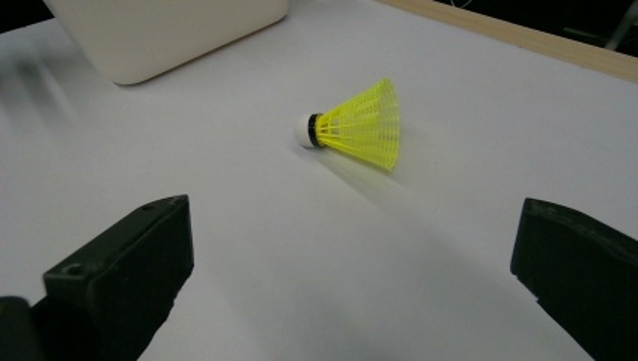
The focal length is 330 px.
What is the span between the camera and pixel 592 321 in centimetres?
6.7

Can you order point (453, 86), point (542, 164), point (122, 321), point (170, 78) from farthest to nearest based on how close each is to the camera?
point (170, 78) > point (453, 86) > point (542, 164) > point (122, 321)

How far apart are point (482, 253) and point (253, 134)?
0.653ft

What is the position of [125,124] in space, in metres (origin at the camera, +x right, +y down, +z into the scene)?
(-0.185, -0.054, 0.312)

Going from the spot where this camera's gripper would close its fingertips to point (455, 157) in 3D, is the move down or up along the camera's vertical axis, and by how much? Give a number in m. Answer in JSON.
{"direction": "up", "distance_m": 0.025}

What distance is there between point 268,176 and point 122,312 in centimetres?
19.2

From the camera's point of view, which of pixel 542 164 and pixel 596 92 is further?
pixel 596 92

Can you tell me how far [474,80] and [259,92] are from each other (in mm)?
213

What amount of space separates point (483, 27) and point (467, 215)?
0.304 m

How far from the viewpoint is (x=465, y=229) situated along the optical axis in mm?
210

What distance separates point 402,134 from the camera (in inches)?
10.82

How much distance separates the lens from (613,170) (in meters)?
0.235

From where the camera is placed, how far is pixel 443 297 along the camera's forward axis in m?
0.183

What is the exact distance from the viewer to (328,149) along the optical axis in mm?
268

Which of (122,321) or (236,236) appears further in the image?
(236,236)

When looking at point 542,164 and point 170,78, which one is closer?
point 542,164

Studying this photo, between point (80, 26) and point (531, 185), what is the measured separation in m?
0.397

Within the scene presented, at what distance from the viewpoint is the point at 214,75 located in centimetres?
35.6

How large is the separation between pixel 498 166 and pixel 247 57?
28.6cm

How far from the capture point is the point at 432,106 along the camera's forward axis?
0.299 m

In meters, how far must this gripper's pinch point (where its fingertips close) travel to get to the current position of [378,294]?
0.099

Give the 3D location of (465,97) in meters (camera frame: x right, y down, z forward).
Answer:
(0.137, -0.078, 0.304)

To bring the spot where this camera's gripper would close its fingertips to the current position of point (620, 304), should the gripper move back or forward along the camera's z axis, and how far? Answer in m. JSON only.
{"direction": "back", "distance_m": 0.049}

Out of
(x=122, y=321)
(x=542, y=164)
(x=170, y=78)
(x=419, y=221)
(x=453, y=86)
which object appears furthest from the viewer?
(x=170, y=78)

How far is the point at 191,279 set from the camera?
20.4cm

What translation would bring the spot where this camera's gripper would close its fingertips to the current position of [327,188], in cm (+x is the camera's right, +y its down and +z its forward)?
(-0.2, 0.0, 12.9)

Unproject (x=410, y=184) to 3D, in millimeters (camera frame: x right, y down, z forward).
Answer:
(67, 3, 239)
